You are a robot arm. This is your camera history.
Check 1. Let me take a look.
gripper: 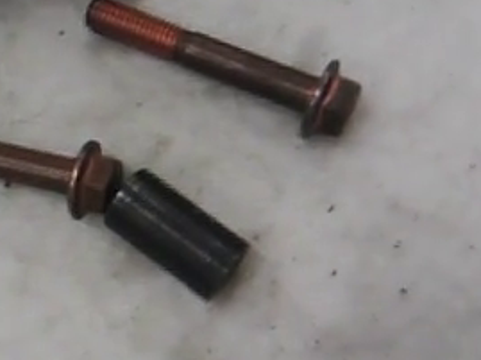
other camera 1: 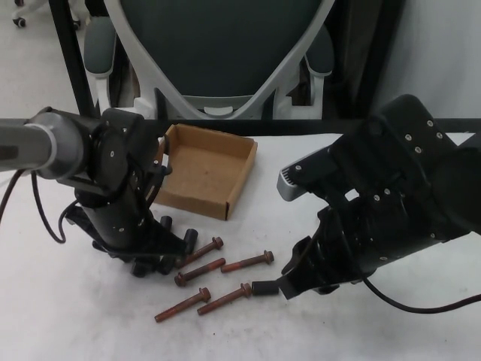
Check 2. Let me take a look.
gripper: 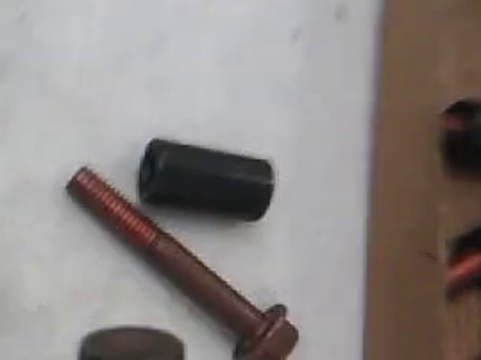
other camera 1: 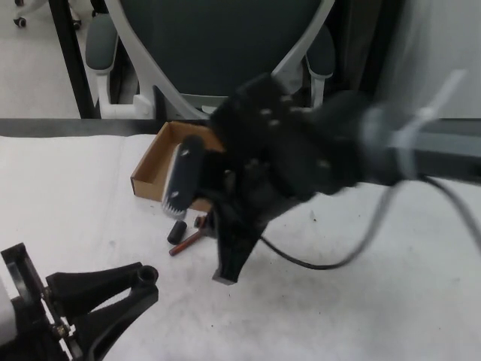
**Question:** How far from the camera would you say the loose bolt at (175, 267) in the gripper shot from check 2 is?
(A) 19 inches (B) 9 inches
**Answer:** B

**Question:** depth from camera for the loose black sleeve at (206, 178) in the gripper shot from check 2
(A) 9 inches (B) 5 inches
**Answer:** A

